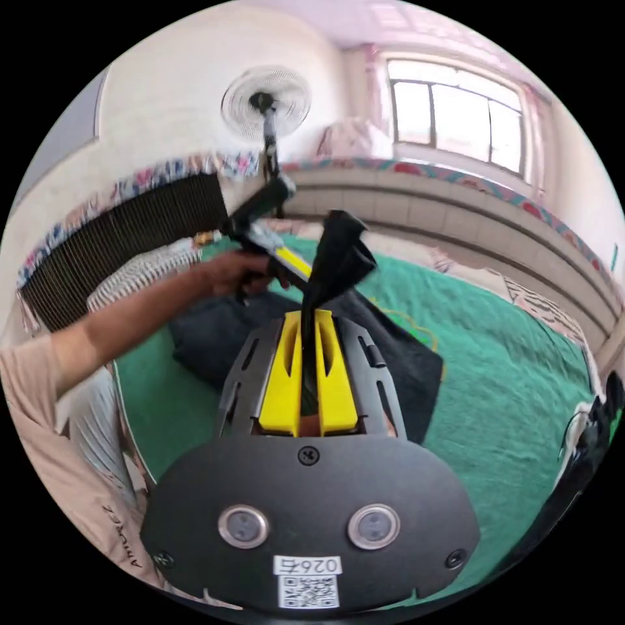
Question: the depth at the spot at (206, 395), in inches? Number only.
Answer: 10.6

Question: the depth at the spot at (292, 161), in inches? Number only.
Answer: 43.4

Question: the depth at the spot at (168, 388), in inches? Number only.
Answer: 10.9

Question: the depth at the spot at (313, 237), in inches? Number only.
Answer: 28.7

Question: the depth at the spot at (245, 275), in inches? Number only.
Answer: 9.8

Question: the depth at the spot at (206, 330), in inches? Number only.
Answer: 14.8

